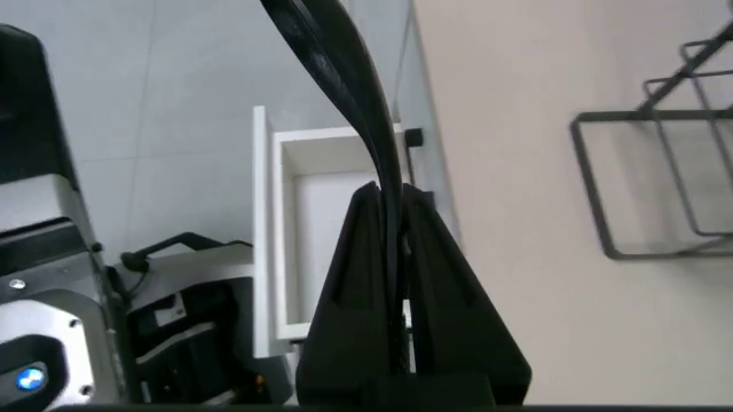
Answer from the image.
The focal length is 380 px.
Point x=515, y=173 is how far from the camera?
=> about 28.9 centimetres
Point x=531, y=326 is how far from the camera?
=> about 25.1 centimetres
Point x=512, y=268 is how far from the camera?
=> about 26.4 centimetres
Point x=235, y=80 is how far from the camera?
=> about 120.0 centimetres
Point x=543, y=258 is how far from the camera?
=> about 26.8 centimetres
